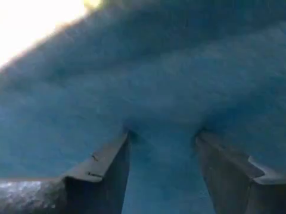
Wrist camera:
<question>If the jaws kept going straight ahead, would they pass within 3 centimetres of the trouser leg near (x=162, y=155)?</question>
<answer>Yes.</answer>
